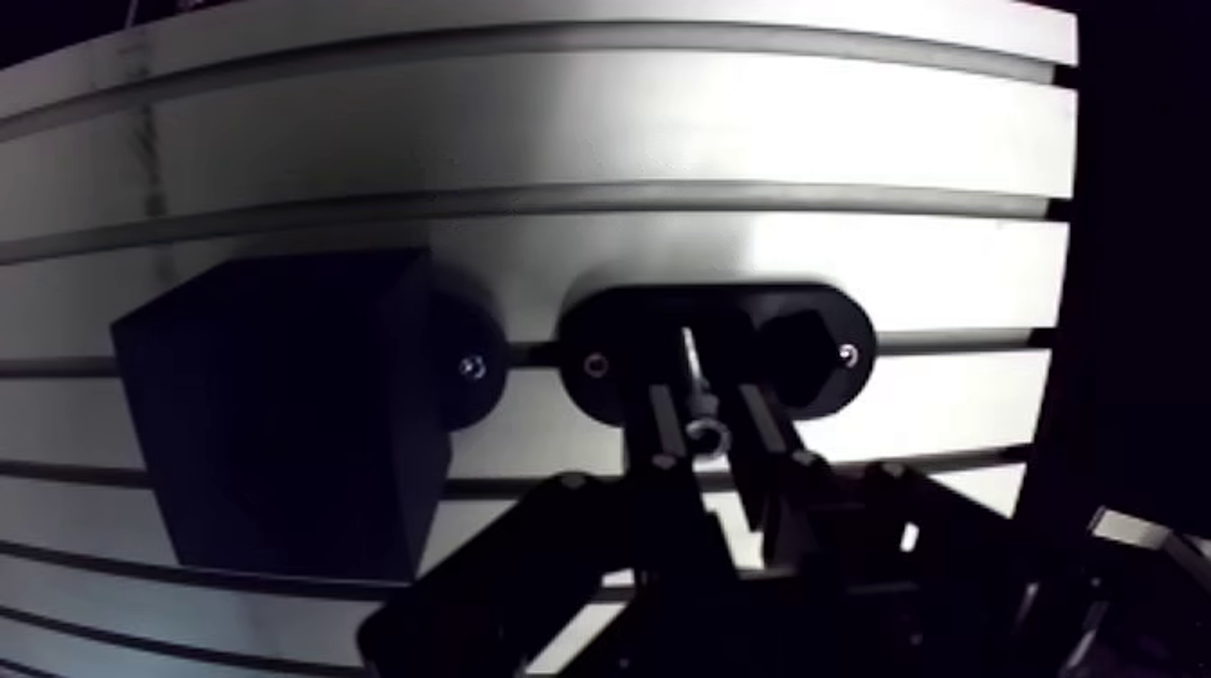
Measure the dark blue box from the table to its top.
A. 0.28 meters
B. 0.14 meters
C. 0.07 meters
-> C.
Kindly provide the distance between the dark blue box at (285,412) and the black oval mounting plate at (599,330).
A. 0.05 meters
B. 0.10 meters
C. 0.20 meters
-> B.
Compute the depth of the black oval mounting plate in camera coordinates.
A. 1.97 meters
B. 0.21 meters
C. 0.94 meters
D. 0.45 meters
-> B.
